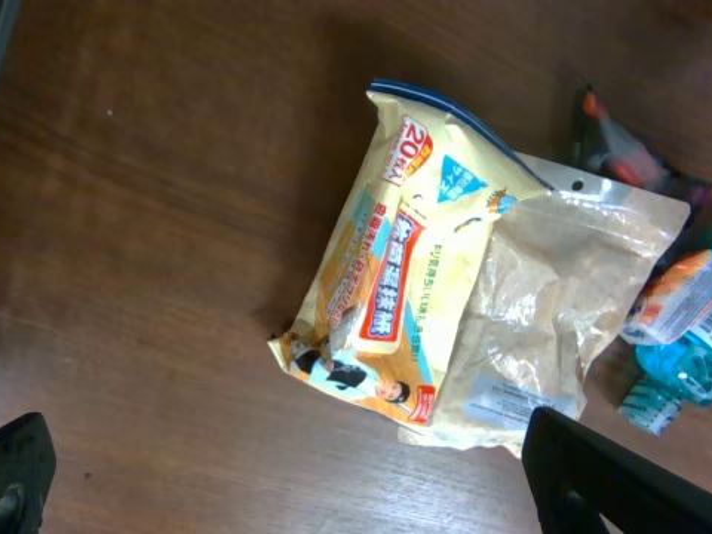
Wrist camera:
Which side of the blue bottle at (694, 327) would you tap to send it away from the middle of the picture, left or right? left
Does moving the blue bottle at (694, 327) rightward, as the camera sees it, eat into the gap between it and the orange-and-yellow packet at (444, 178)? no
